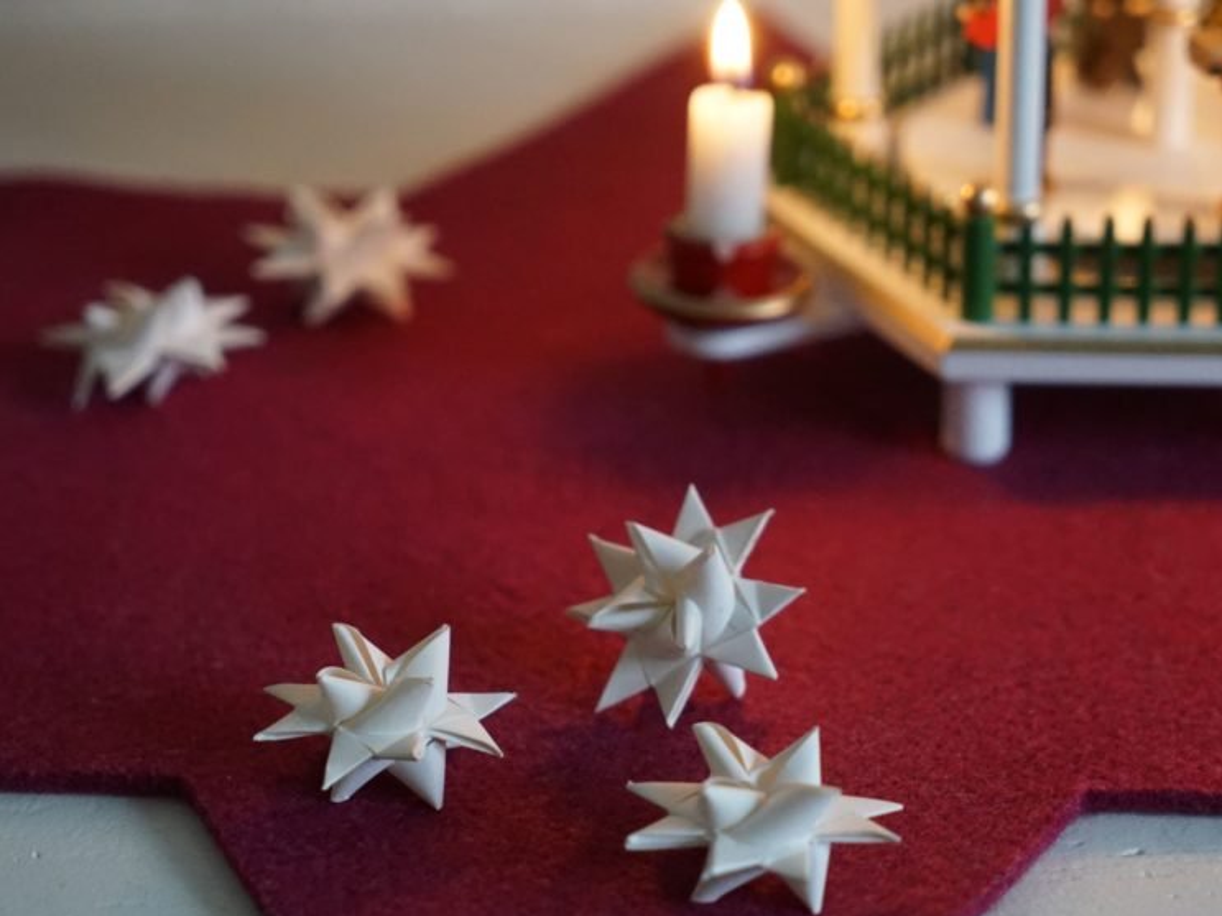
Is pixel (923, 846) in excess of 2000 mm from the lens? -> No.
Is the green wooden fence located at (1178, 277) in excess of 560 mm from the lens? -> Yes.
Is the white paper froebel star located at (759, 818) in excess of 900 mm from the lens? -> No.
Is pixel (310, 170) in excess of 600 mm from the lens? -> Yes.
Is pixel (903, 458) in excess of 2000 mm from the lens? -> No.
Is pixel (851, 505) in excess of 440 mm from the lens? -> Yes.
